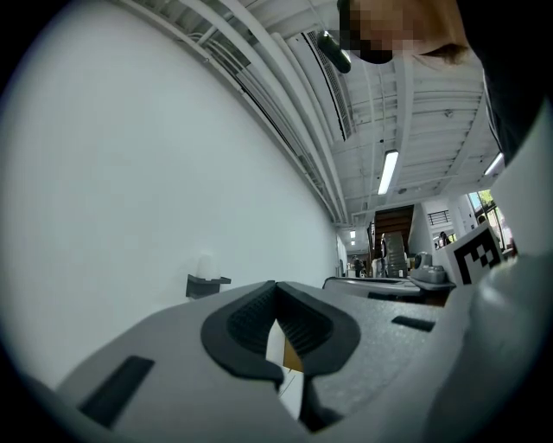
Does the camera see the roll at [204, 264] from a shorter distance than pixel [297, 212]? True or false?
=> True
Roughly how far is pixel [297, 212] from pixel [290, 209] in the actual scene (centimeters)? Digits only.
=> 20.1
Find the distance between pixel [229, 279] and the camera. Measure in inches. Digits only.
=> 22.2
